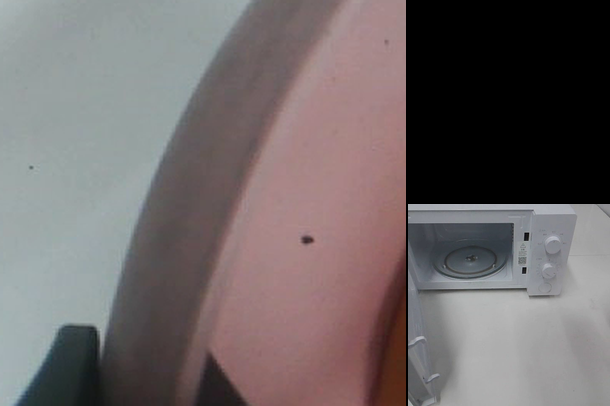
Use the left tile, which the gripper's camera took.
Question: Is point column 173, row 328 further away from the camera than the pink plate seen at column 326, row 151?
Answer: no

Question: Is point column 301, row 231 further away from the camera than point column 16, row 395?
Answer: no

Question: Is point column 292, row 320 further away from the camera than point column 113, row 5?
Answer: no

